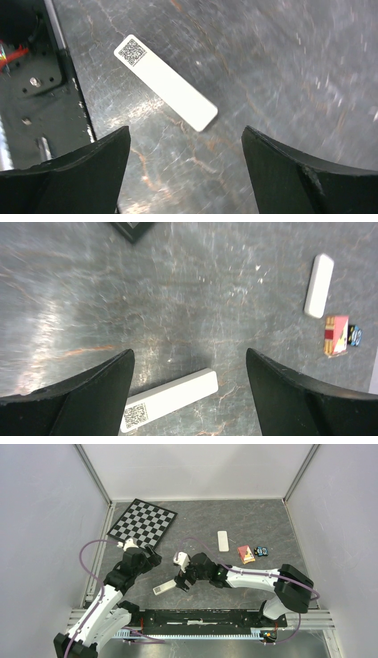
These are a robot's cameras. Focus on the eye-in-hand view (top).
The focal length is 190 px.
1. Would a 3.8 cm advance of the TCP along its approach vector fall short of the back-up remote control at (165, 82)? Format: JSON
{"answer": true}
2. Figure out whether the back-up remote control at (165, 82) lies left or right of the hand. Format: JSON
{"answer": "left"}
